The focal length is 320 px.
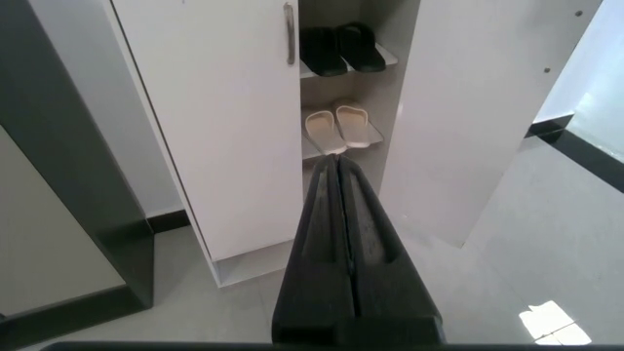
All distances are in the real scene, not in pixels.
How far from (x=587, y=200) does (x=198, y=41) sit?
1592 millimetres

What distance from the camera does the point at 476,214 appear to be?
0.855m

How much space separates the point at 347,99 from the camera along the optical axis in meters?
1.086

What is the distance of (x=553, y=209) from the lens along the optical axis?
1.276 m

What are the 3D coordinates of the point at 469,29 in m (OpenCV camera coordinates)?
(0.312, -0.292, 0.609)

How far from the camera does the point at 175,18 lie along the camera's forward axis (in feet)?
1.608

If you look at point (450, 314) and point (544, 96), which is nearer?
point (544, 96)

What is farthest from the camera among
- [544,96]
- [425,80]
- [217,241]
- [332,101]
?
[332,101]

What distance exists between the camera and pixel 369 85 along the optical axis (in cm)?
96.1

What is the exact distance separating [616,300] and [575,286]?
0.114 meters

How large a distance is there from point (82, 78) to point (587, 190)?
6.176 feet

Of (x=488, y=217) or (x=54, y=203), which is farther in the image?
(x=488, y=217)

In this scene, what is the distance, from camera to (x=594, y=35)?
4.339 feet

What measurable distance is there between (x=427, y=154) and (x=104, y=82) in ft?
2.862

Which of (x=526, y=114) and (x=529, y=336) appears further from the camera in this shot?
(x=529, y=336)

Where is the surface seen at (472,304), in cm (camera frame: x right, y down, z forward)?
(53.0, 39.9, 101.8)

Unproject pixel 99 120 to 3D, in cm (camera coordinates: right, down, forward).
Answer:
(-58.8, -17.1, 90.1)

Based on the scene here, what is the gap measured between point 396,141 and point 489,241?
0.617m

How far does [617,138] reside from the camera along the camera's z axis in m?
1.475

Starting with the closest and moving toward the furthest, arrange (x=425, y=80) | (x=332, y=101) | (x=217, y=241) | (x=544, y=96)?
(x=544, y=96)
(x=425, y=80)
(x=217, y=241)
(x=332, y=101)

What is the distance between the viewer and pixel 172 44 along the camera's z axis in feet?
1.685

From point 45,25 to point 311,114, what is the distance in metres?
0.673

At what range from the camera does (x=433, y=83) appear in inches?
28.54
